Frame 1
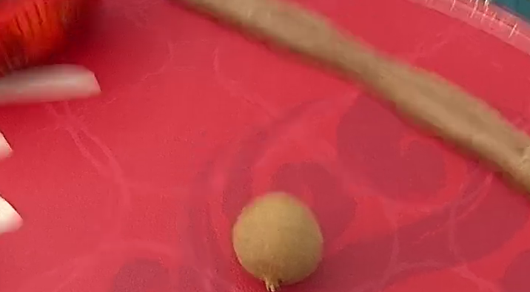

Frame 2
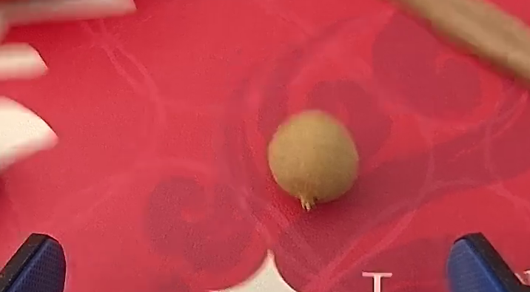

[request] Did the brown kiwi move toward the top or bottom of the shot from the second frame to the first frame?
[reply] Bottom.
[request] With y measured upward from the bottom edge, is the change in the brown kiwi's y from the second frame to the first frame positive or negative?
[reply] Negative.
